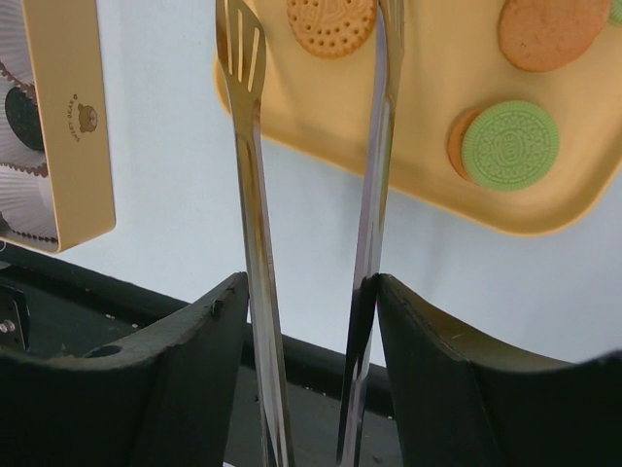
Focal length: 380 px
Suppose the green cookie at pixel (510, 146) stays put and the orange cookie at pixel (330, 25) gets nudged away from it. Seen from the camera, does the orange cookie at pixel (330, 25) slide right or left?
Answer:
left
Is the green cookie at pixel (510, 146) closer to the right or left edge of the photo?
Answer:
right
